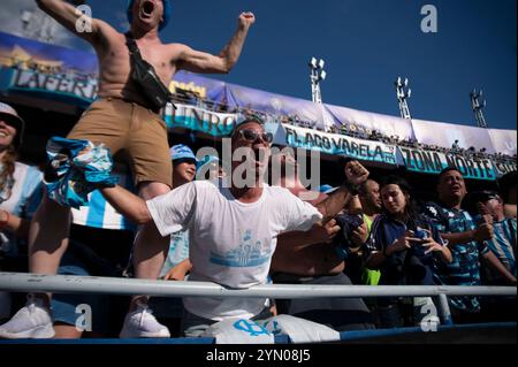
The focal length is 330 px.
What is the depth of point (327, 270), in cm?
184.6
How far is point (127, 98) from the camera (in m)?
1.63
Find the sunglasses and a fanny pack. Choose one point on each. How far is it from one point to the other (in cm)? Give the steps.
Sunglasses: at (256, 136), depth: about 159.1 cm
Fanny pack: at (147, 78), depth: about 163.3 cm
Difference across the image: about 61.2 cm
Depth difference = 163.3 - 159.1 = 4.2 cm
Total distance = sqrt(difference across the image^2 + depth difference^2) = sqrt(61.2^2 + 4.2^2) = 61.3 cm
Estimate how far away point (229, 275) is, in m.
1.35
